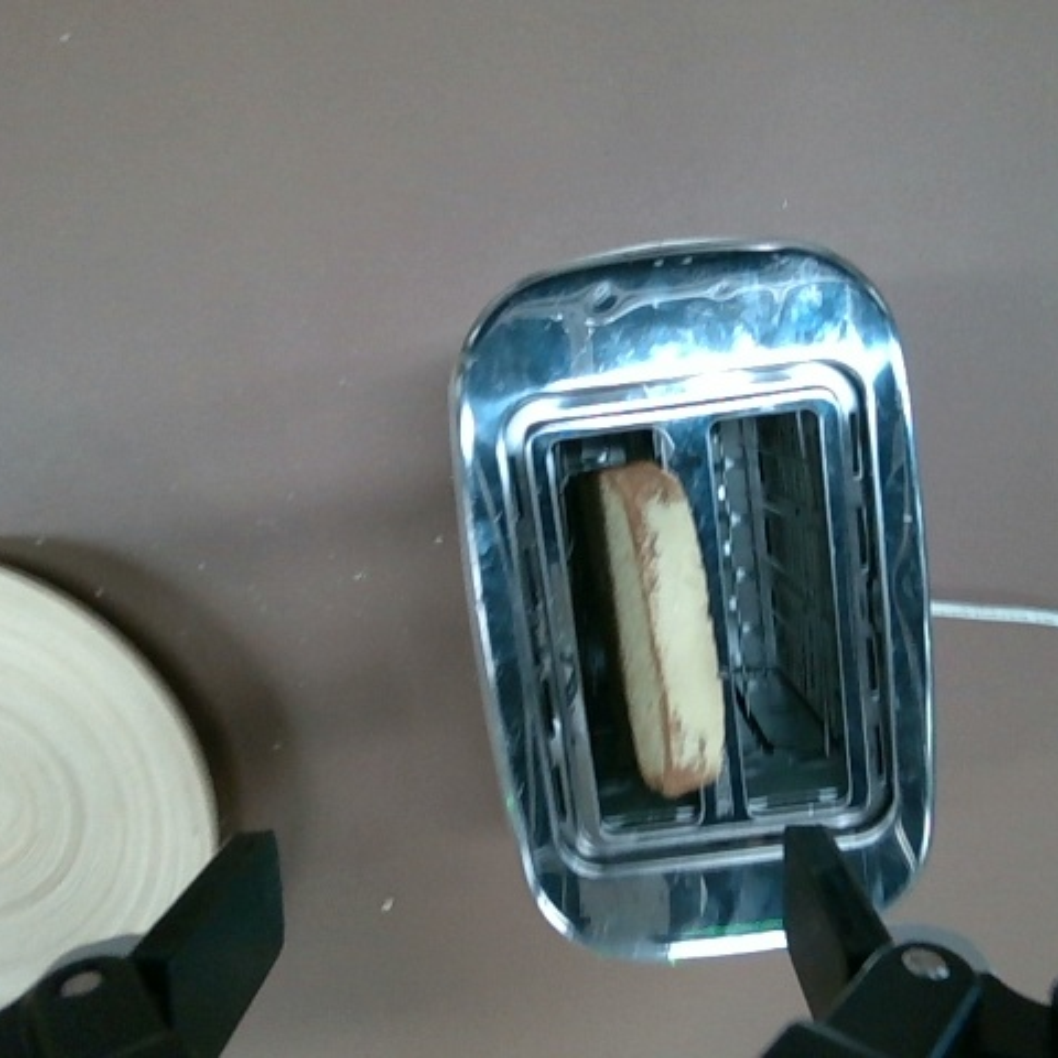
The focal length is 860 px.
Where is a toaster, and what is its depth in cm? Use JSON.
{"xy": [684, 331], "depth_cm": 27.2}
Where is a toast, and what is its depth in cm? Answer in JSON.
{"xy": [660, 629], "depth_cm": 25.3}
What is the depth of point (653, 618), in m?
0.255
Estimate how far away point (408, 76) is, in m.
0.427
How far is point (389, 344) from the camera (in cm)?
44.8
